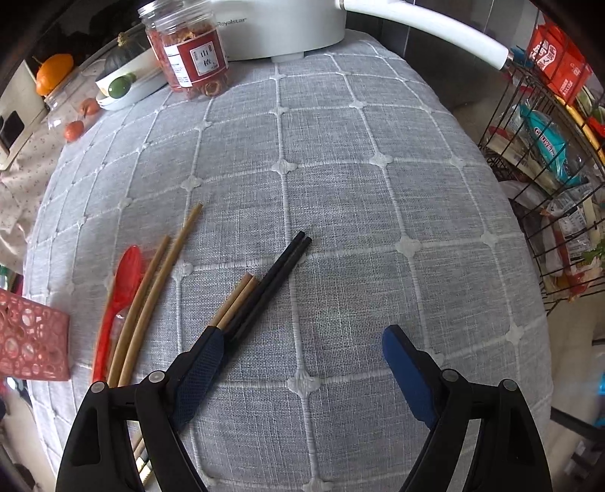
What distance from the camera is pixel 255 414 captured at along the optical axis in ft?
0.35

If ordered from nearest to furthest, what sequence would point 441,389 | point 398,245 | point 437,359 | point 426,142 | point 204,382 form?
point 441,389, point 204,382, point 437,359, point 398,245, point 426,142

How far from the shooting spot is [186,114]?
184mm

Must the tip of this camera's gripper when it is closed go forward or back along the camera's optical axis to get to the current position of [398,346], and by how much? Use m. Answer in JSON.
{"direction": "back", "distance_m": 0.035}

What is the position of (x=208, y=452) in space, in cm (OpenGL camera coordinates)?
(-5.8, -11.3, -9.9)

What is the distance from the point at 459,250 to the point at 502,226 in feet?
0.19

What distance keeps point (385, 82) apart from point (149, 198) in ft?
0.86

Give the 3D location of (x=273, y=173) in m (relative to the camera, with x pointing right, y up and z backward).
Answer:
(-0.021, 0.065, -0.153)

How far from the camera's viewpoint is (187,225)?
14.2 centimetres

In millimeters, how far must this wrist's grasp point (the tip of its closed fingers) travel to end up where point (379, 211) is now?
86

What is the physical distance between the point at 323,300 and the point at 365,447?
0.294ft

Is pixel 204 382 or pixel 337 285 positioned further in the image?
pixel 337 285

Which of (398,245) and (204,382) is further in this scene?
(398,245)

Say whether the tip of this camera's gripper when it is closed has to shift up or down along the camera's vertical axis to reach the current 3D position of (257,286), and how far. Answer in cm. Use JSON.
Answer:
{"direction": "up", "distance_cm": 2.5}

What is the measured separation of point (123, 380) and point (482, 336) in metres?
0.24

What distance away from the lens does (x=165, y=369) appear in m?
0.12

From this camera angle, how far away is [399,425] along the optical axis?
0.10 metres

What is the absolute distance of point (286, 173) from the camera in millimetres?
152

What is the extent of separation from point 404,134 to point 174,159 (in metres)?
0.20

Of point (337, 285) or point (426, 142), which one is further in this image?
point (426, 142)

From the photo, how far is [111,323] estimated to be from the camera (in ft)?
0.40

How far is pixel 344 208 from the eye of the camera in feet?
0.47

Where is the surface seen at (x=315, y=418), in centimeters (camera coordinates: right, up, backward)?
(0.6, -8.1, -10.6)

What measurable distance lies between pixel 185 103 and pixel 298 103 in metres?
0.14

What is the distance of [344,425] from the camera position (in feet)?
0.34

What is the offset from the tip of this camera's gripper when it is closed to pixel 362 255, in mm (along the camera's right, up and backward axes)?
(33, 43, -3)

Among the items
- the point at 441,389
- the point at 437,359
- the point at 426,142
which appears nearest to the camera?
the point at 441,389
